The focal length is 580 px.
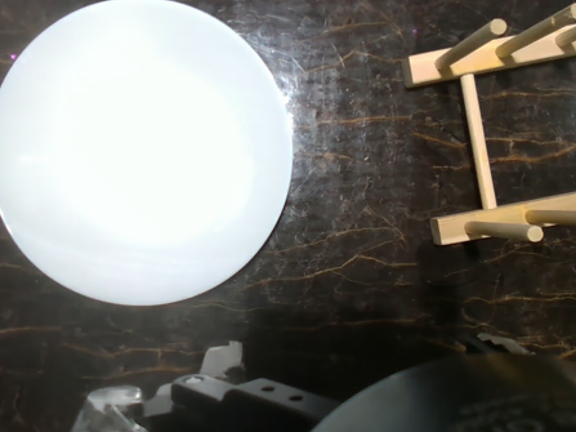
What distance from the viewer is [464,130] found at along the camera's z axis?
0.430 m

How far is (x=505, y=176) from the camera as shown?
43.3 cm

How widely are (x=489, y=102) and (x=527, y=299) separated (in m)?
0.145

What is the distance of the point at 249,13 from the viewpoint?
1.376 feet

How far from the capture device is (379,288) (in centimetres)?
42.9

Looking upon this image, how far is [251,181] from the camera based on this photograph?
40.6 cm

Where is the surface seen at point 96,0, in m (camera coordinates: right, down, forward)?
(-0.138, -0.154, 0.412)

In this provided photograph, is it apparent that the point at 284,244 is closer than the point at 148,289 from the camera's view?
No

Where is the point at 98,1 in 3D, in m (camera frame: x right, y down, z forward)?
(-0.136, -0.154, 0.412)

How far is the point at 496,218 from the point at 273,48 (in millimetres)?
197

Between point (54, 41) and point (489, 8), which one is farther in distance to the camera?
point (489, 8)

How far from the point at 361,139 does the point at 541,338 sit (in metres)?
0.194

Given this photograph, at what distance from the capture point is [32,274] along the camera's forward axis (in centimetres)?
41.5

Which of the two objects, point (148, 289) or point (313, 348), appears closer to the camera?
point (148, 289)

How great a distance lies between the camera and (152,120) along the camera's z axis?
1.346 ft

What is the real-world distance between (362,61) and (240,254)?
165mm

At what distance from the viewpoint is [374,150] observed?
42.7cm

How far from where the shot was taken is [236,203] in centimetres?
40.8

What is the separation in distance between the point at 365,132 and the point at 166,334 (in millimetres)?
206

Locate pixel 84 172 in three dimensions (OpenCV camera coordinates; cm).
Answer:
(-14.4, -3.1, 40.6)

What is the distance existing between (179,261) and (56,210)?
0.093 metres
